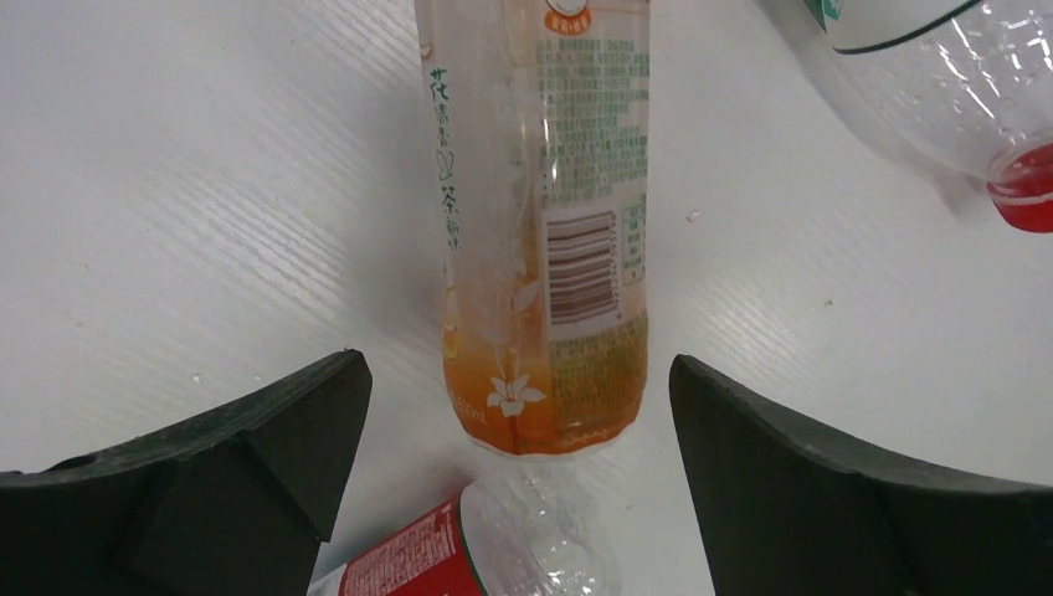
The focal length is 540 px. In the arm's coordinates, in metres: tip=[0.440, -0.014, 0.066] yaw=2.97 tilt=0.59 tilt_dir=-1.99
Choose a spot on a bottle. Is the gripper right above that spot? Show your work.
Bottle: at (509, 540)
Spot straight below the gripper: (516, 363)
Gap right in the image ≈ -0.002 m
Gap up in the image ≈ -0.068 m
Image right, in the arm's axes = (cos(yaw), sin(yaw)) = (cos(2.97), sin(2.97)) = (-0.985, 0.171)
Image up, in the arm's axes = (-sin(yaw), cos(yaw)) = (-0.171, -0.985)
Move = gap right · image right + gap up · image up = -0.002 · (-0.985, 0.171) + (-0.068) · (-0.171, -0.985) = (0.014, 0.067) m
Target = tip + move = (0.440, -0.014) + (0.014, 0.067) = (0.454, 0.053) m
Distance to move = √(0.014² + 0.067²) = 0.068 m
Lined up (within 0.02 m)? 0.068 ≥ 0.02, so no
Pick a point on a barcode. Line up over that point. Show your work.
Barcode: at (582, 236)
Spot straight below the gripper: (516, 363)
Gap right in the image ≈ 0.016 m
Gap up in the image ≈ 0.036 m
Image right, in the arm's axes = (cos(yaw), sin(yaw)) = (cos(2.97), sin(2.97)) = (-0.985, 0.171)
Image up, in the arm's axes = (-sin(yaw), cos(yaw)) = (-0.171, -0.985)
Move = gap right · image right + gap up · image up = 0.016 · (-0.985, 0.171) + 0.036 · (-0.171, -0.985) = (-0.022, -0.033) m
Target = tip + move = (0.440, -0.014) + (-0.022, -0.033) = (0.418, -0.047) m
Distance to move = √((-0.022)² + (-0.033)²) = 0.040 m
Lined up already (within 0.02 m)? 0.040 ≥ 0.02, so no
